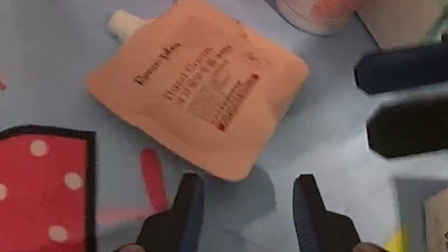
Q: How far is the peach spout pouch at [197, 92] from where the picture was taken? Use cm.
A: 13.8 centimetres
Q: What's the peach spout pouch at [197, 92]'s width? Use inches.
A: 2.9 inches
